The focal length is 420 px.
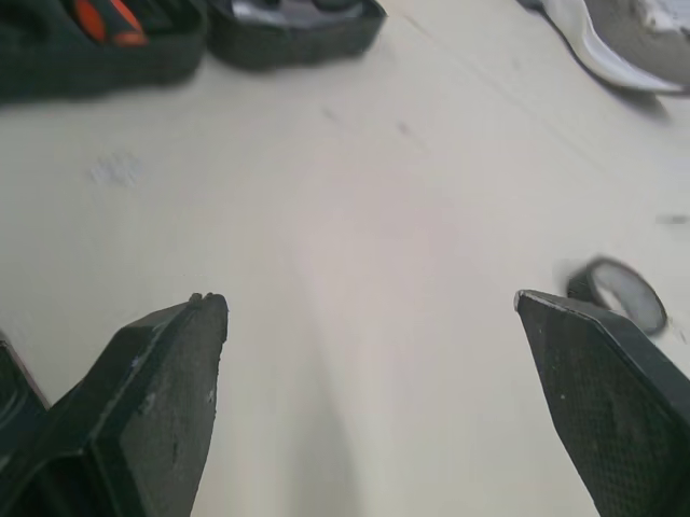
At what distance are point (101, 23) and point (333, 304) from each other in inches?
6.72

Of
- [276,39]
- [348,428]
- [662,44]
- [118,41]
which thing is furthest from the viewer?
[662,44]

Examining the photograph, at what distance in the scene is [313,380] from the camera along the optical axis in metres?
0.154

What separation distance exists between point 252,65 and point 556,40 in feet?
1.269

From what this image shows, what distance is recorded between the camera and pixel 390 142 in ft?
0.856

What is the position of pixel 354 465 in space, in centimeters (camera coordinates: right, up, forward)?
(0.4, -7.1, 14.1)

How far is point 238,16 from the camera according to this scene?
240mm

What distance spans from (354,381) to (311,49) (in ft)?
0.692

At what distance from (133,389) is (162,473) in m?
0.014

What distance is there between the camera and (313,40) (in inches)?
10.49

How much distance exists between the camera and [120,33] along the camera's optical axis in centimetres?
19.9

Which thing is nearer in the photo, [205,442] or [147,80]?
[205,442]

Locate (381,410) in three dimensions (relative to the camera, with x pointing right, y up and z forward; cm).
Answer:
(1.4, -5.8, 15.5)

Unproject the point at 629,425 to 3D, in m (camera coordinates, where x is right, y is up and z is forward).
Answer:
(0.043, -0.026, 0.062)

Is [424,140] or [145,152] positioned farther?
[424,140]

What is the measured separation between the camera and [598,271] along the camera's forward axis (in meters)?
0.235

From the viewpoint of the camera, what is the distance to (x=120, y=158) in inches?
7.40

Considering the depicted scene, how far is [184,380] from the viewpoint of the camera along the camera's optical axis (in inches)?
2.82

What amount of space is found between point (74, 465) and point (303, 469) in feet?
0.317

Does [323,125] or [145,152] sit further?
[323,125]

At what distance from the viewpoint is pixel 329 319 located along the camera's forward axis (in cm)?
17.1

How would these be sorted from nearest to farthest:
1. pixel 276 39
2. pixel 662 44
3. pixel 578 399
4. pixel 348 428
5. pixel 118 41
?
pixel 578 399 < pixel 348 428 < pixel 118 41 < pixel 276 39 < pixel 662 44
